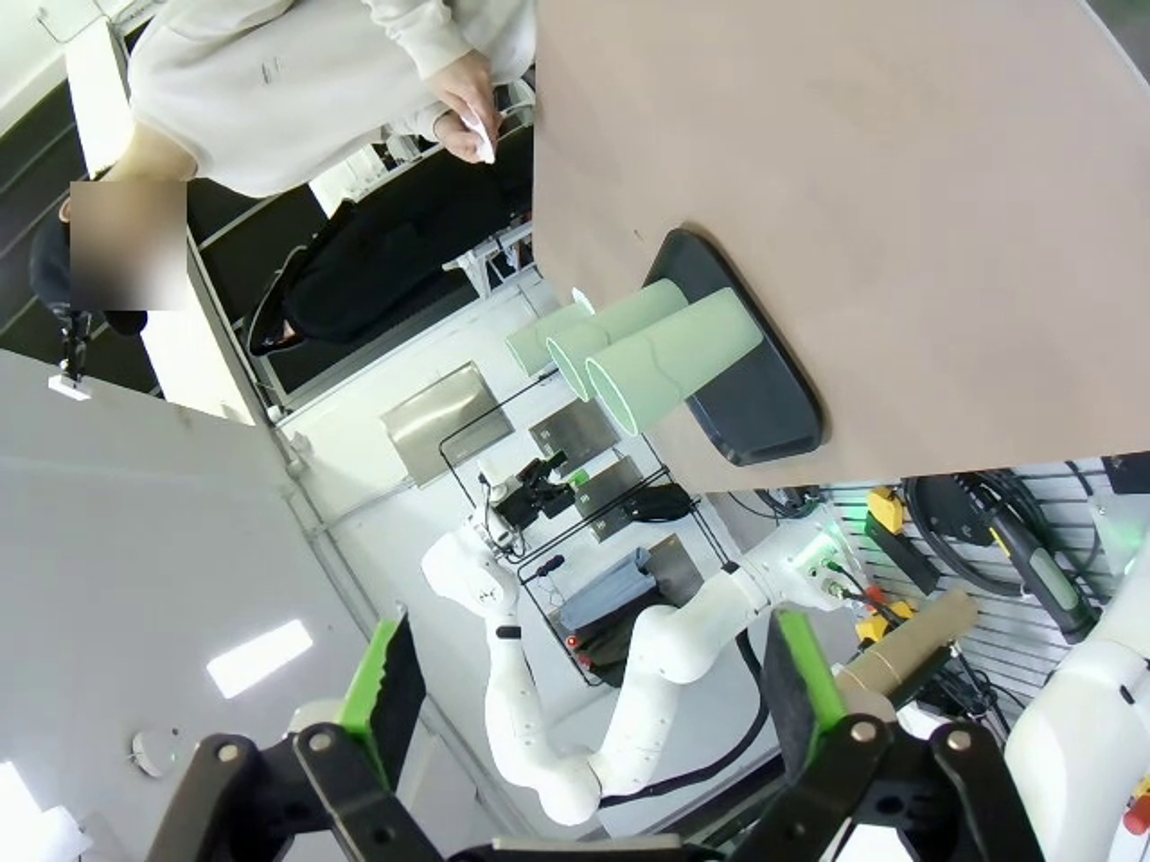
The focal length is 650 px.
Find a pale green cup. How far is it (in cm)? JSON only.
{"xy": [644, 376], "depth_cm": 56.6}
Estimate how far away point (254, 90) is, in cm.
68.1
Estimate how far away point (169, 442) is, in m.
2.779
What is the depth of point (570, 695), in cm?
426.5
